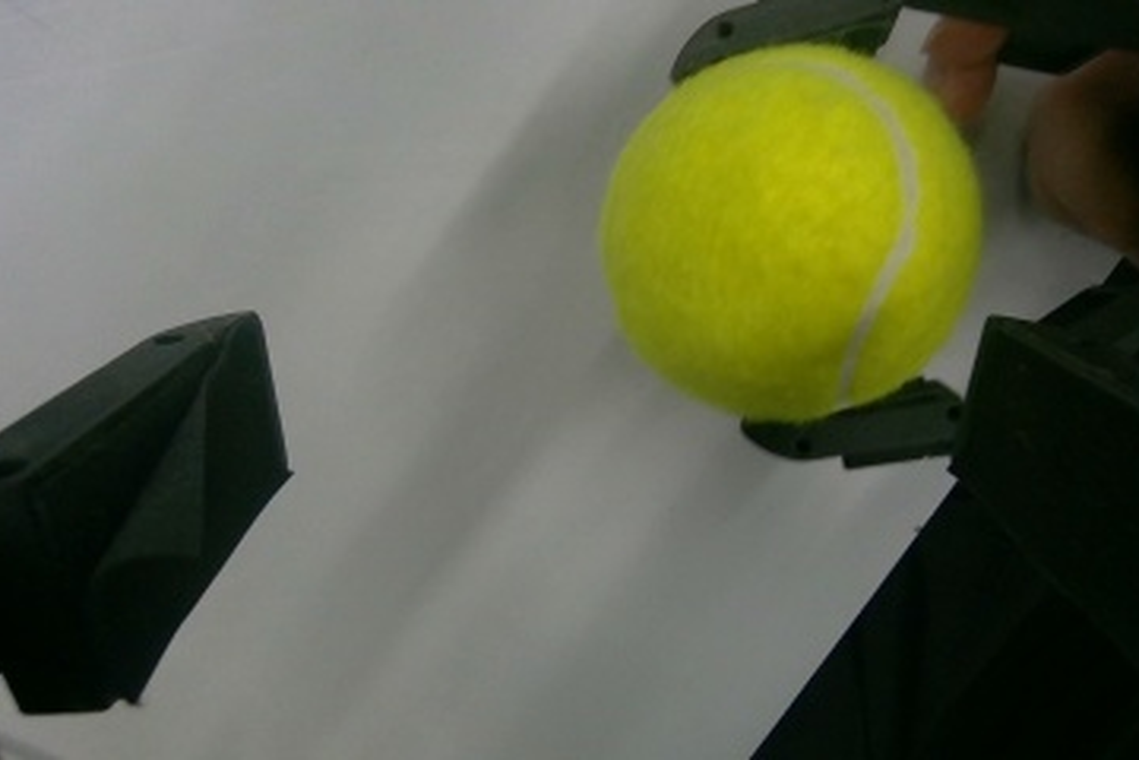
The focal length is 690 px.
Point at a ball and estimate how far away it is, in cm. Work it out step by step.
Location: (789, 229)
Edges: (707, 400), (876, 63)
Size in the image = sqrt((876 - 707)**2 + (400 - 63)**2) = 377 px
True size ~ 5.9 cm
Depth = focal length * true size / size in the image = 690 * 5.9 / 377 = 10.8 cm
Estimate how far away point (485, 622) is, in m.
0.203
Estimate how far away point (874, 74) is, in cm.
10.4
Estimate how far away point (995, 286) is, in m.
0.208
